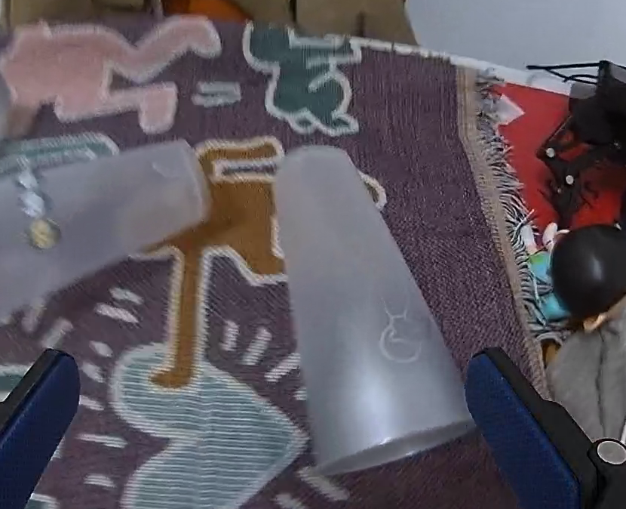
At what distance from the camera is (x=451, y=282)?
311mm

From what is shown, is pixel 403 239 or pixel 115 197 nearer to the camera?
pixel 115 197

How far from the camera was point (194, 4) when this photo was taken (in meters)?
0.541

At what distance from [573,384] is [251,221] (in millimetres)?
247

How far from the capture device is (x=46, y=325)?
0.254 metres

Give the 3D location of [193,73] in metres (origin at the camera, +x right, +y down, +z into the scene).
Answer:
(-0.103, -0.158, 0.376)

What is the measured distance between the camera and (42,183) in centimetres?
22.3

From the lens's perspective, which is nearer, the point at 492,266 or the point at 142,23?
the point at 492,266

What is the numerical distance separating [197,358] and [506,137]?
32.8 centimetres

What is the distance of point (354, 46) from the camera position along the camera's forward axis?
39.2 centimetres

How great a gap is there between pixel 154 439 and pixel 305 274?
0.409 feet

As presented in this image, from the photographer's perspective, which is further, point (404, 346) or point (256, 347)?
point (256, 347)

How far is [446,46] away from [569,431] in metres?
1.452

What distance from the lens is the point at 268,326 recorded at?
279 millimetres

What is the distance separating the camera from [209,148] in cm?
34.4

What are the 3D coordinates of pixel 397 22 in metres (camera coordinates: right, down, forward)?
(0.104, -0.267, 0.488)

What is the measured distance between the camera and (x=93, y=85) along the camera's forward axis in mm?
362

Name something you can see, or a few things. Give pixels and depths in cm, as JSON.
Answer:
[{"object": "frosted translucent plastic cup", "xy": [359, 311], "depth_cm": 21.9}]
